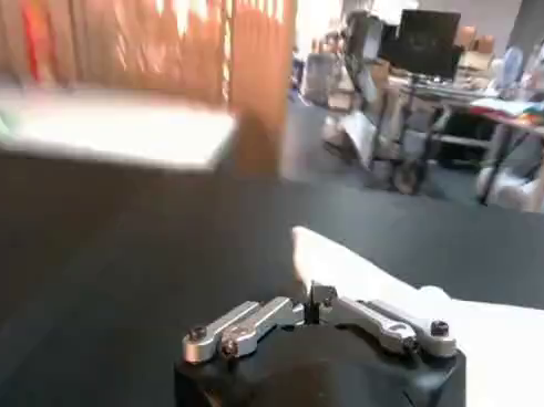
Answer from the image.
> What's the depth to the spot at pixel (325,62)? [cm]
Approx. 564.3 centimetres.
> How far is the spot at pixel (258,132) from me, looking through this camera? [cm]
Approx. 113.0 centimetres.
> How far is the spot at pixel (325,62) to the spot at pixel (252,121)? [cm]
Approx. 498.6 centimetres.
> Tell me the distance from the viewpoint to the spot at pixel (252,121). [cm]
Approx. 113.8 centimetres.
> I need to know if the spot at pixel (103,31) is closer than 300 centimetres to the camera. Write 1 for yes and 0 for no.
1
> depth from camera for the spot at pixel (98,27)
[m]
Approx. 1.215 metres.
